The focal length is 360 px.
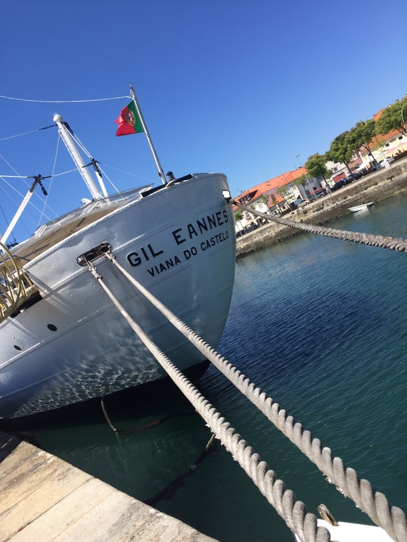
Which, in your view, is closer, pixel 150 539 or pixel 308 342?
pixel 150 539

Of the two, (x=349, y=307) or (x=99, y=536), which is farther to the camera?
(x=349, y=307)

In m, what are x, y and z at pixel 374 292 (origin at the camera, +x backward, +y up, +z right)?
(-13.20, -0.78, 6.31)

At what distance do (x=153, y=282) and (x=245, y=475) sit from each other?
4.29 metres

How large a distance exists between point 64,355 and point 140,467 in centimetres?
307

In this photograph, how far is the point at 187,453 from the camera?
7430 mm

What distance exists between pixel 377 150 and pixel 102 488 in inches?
2993

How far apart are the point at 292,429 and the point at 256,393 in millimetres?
485

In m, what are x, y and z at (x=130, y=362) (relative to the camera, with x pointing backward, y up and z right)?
(-8.85, -2.27, -1.82)

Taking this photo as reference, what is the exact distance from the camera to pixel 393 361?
26.1ft

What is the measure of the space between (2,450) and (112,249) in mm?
5681

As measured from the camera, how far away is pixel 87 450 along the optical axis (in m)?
9.19

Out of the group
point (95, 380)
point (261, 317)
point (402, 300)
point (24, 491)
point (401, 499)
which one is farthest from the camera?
point (261, 317)

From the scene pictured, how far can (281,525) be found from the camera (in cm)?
478

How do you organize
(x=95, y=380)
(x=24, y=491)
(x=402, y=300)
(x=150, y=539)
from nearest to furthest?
(x=150, y=539), (x=24, y=491), (x=95, y=380), (x=402, y=300)

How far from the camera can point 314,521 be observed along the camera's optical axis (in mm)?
1839

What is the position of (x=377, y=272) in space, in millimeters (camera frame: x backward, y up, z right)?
(-15079, -79, 7340)

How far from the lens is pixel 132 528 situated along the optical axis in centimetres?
380

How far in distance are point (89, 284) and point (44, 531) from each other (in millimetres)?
4491

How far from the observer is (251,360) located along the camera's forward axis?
11.7m

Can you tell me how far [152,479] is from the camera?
7.02m

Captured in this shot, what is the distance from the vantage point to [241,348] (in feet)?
43.7

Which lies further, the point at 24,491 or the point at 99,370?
the point at 99,370
